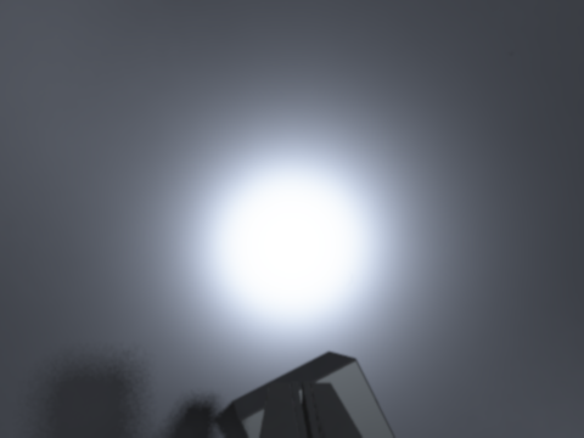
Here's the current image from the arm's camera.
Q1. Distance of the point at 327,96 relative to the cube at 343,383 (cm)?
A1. About 12.1 cm.

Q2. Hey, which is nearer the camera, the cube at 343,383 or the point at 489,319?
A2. The cube at 343,383.

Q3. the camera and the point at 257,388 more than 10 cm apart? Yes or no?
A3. Yes.

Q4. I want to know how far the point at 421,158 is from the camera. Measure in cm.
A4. About 23.8 cm.

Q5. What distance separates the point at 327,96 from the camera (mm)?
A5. About 237 mm.

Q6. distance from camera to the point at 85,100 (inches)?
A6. About 8.7 in.

